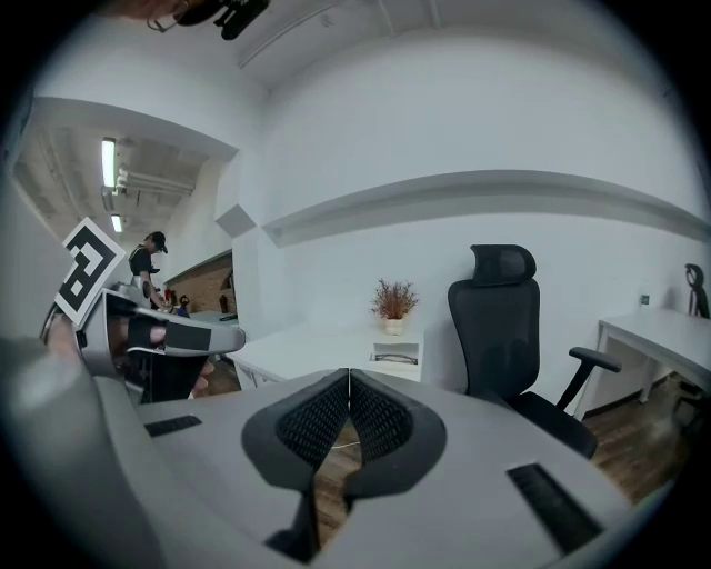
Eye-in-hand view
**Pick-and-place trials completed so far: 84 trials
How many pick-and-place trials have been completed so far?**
So far, 84 trials have been completed.

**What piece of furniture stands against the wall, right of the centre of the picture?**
A black office chair

**depth from camera for the surface at (x=357, y=129)
Answer in cm.**
72.4

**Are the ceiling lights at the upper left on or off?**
On

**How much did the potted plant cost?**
Can't tell from the photo

